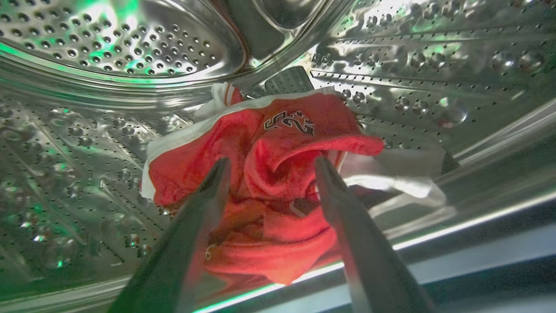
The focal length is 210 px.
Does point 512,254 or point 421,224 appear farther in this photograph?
point 421,224

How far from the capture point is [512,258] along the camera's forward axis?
86mm

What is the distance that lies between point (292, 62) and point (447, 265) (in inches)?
12.29

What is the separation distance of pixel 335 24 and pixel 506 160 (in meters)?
0.283

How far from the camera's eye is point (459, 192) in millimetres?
112

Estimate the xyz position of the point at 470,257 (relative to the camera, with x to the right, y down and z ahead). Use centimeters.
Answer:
(9.3, 5.1, 9.8)

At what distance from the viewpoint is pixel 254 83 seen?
13.65 inches

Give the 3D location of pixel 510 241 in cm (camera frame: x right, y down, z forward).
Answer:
(10.3, 4.0, 8.9)

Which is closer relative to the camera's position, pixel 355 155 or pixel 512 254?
pixel 512 254

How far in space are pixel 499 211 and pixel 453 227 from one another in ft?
0.068

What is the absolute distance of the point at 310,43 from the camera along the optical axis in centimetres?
33.1

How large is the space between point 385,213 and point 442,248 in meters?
0.034

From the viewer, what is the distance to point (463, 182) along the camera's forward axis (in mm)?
112

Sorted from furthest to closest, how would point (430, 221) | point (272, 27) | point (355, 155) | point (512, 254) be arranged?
1. point (272, 27)
2. point (355, 155)
3. point (430, 221)
4. point (512, 254)

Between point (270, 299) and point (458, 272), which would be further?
point (270, 299)

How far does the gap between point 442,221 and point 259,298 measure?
0.117m

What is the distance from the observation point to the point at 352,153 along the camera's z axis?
14.5 centimetres

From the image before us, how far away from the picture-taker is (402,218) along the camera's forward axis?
127 mm

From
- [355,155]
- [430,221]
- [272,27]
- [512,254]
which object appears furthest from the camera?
[272,27]

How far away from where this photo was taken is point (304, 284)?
13.5 centimetres

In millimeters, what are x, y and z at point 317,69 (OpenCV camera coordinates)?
(61, -121, 316)

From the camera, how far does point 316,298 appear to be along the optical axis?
130 millimetres

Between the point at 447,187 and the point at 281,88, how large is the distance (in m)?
0.256
